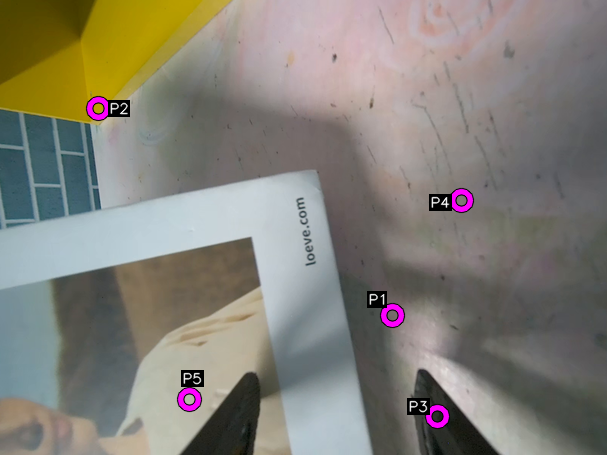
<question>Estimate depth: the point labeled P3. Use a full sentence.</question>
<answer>Looking through the camera, the point labeled P3 is about 2.6 inches away.</answer>
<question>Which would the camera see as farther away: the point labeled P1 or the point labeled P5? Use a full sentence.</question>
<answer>Looking at the point labeled P1 and the point labeled P5, the one further back is the point labeled P1.</answer>
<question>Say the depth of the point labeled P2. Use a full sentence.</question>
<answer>The estimated depth of the point labeled P2 from the camera is 17.5 inches.</answer>
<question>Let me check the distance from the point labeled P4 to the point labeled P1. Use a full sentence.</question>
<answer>Between the point labeled P4 and the point labeled P1, the distance is 2.2 inches.</answer>
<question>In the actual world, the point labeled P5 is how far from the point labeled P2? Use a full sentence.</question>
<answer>The segment joining the point labeled P5 and the point labeled P2 has a length of 19.7 inches.</answer>
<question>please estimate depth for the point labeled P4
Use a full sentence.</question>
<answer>The estimated depth of the point labeled P4 from the camera is 3.5 inches.</answer>
